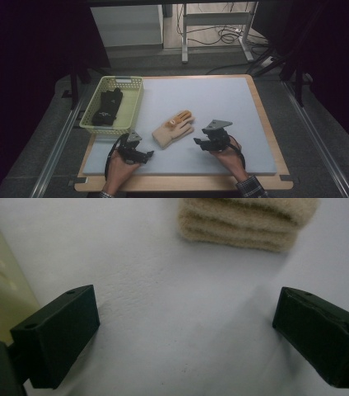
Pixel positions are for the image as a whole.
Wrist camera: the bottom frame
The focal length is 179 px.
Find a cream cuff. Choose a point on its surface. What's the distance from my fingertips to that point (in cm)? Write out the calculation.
Where the fingertips would meet: pixel (182, 289), depth ≈ 10.8 cm
Cream cuff: pixel (243, 223), depth ≈ 9.6 cm
Ahead = object depth − fingertip depth = 9.6 − 10.8 = -1.2 cm
Right of the fingertips ≈ 3.3 cm
Down from the fingertips ≈ -3.5 cm
Total distance = √(ahead² + right² + down²) = √((-1.2)² + 3.3² + (-3.5)²) = 5.0 cm
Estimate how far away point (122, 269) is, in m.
0.108
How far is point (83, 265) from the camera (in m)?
0.109
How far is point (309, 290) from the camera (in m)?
0.105
